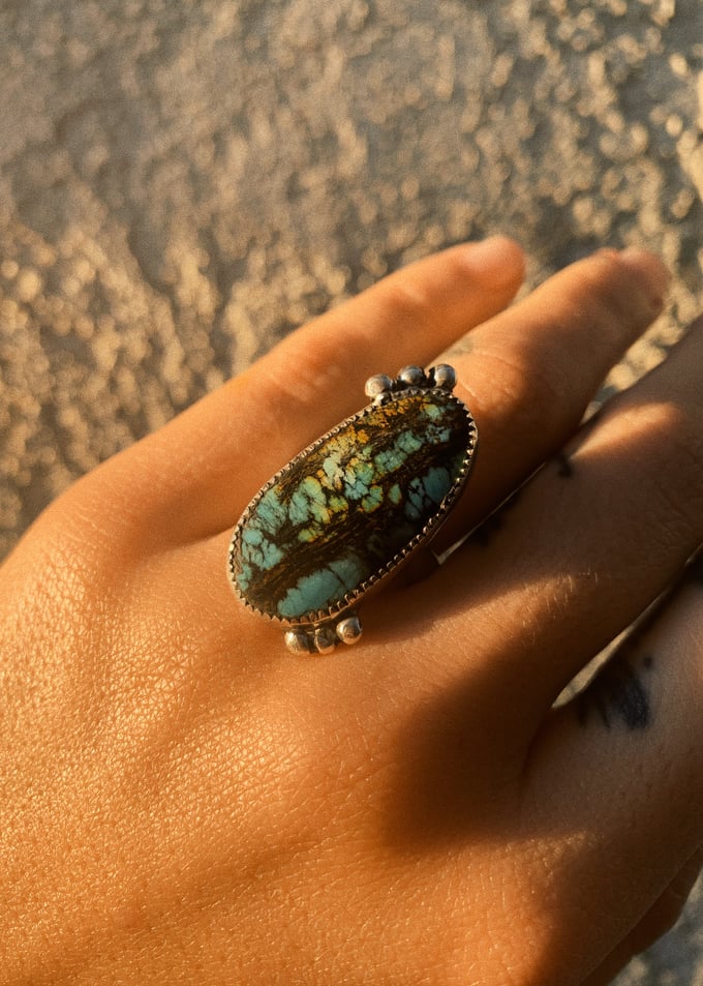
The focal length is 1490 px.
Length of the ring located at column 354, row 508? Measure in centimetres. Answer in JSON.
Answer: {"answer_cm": 4.4}
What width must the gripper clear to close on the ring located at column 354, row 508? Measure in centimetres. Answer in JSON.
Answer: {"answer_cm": 2.1}
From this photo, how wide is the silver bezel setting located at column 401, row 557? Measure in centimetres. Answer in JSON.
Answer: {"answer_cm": 2.3}
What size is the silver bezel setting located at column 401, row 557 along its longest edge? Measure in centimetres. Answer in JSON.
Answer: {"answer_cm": 4.6}
